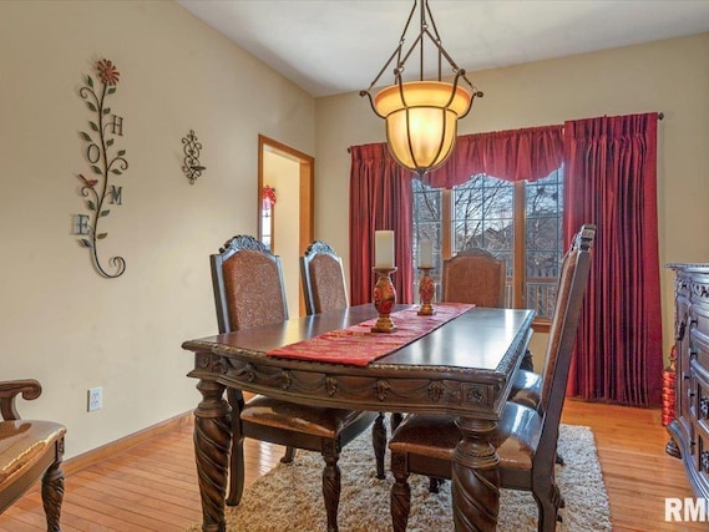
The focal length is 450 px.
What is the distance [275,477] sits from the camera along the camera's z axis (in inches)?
87.6

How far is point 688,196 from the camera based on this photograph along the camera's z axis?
3.27 metres

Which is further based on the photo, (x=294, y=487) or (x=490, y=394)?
(x=294, y=487)

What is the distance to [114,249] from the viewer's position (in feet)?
8.49

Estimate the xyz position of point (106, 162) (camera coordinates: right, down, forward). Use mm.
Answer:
(-1371, -573, 2532)

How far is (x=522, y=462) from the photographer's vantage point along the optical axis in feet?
4.35

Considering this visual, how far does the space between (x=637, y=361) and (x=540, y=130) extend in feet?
6.41

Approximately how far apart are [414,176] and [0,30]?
9.91 feet

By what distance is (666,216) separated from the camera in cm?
333

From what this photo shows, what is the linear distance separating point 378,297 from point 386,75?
294 centimetres

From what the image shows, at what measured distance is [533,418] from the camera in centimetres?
160

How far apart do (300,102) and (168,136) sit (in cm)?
175

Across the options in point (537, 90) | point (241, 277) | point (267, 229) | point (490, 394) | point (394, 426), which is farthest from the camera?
point (267, 229)

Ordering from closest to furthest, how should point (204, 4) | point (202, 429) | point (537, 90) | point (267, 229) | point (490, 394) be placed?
point (490, 394) → point (202, 429) → point (204, 4) → point (537, 90) → point (267, 229)

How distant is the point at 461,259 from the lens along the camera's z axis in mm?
3244

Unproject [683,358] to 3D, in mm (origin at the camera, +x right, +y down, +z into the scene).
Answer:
(1697, 475, 2271)

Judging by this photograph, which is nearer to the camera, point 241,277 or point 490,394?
point 490,394

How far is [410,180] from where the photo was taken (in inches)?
164

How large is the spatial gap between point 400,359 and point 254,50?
314cm

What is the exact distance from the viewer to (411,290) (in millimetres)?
4119

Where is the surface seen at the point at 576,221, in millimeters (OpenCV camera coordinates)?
(1748, -354, 3493)

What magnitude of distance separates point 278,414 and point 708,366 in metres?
1.79
